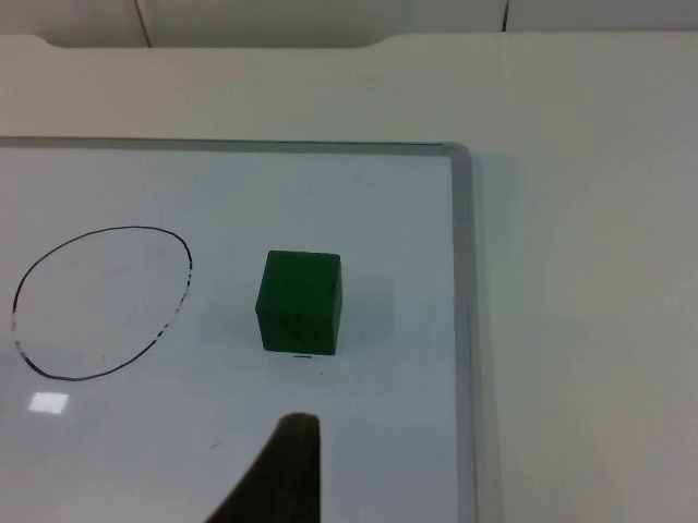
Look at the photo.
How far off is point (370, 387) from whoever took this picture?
Approximately 42.8 centimetres
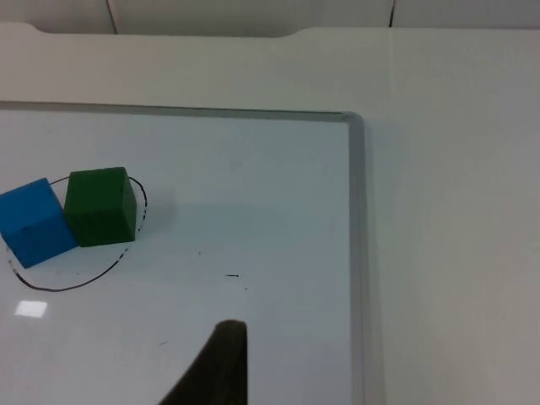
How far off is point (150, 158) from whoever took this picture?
Approximately 54.7 centimetres
